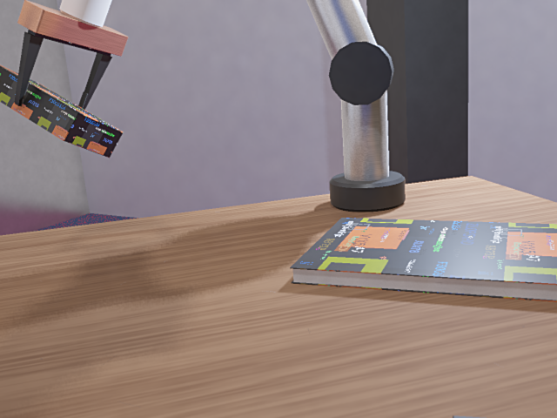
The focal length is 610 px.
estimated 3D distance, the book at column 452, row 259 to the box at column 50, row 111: 53 centimetres
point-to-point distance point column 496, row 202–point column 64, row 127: 54 centimetres
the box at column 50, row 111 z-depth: 77 centimetres
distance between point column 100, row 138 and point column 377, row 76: 37 centimetres
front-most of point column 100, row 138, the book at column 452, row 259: the book at column 452, row 259
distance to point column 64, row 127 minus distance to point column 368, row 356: 38 centimetres
